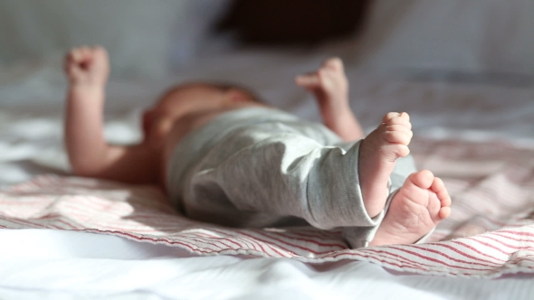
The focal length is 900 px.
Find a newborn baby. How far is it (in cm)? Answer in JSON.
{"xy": [261, 158], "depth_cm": 71.0}
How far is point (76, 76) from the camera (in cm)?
102.0
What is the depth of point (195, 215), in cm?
80.5
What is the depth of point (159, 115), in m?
1.045
